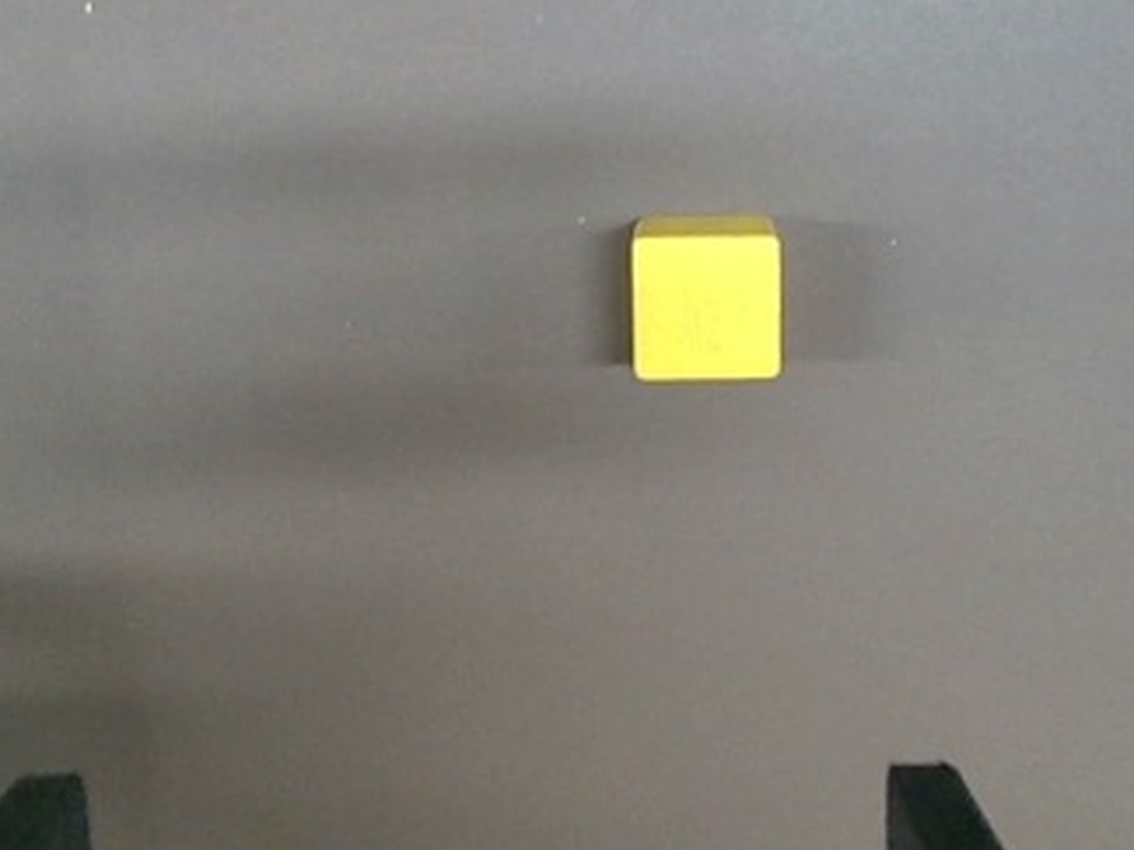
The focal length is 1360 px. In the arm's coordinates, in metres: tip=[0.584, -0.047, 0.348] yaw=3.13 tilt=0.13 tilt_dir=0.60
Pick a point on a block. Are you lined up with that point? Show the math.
Block: pixel (708, 302)
Spot straight below the gripper: (633, 302)
Gap right in the image ≈ 0.026 m
Gap up in the image ≈ 0.000 m
Image right, in the arm's axes = (cos(yaw), sin(yaw)) = (cos(3.13), sin(3.13)) = (-1.000, 0.012)
Image up, in the arm's axes = (-sin(yaw), cos(yaw)) = (-0.012, -1.000)
Move = gap right × image right + gap up × image up = 0.026 × (-1.000, 0.012) + 0.000 × (-0.012, -1.000) = (-0.026, 0.000) m
Goal = tip + move = (0.584, -0.047) + (-0.026, 0.000) = (0.558, -0.047) m
Distance to move = √((-0.026)² + 0.000²) = 0.026 m
Lined up (within 0.02 m)? 0.026 ≥ 0.02, so no
